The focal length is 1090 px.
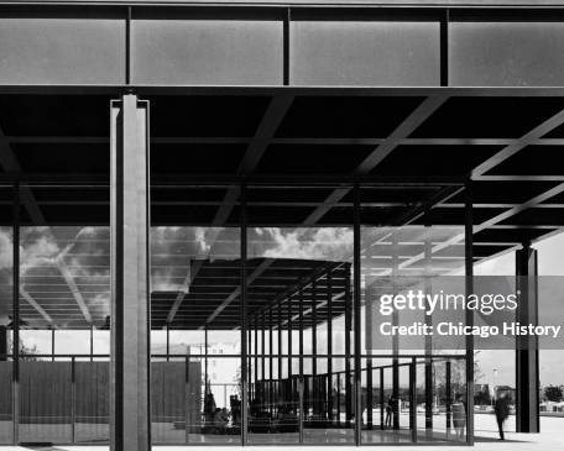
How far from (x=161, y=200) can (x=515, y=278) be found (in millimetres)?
11586

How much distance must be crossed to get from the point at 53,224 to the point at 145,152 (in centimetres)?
667

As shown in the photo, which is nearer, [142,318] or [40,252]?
[142,318]

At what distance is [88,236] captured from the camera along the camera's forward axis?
79.4ft

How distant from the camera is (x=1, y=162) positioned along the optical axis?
2283 cm

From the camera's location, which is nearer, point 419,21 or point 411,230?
point 419,21

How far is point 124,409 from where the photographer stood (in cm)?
1762

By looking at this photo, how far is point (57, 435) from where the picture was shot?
23.1 m

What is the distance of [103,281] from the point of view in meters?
23.9

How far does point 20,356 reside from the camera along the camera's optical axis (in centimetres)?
2332

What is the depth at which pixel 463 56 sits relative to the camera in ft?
59.6

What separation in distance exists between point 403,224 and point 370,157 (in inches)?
104

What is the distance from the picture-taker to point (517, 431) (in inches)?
1287

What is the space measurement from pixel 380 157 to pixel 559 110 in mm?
4452

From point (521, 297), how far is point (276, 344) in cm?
1016

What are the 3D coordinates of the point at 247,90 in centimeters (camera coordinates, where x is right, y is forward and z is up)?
(-56, 1793, 223)

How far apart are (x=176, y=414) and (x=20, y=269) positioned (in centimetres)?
464

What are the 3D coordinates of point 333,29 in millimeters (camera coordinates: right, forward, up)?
(857, 18105, 3283)

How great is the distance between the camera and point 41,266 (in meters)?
23.9

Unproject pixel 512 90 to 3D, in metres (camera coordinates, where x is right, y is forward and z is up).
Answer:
(3.81, 17.88, 2.23)
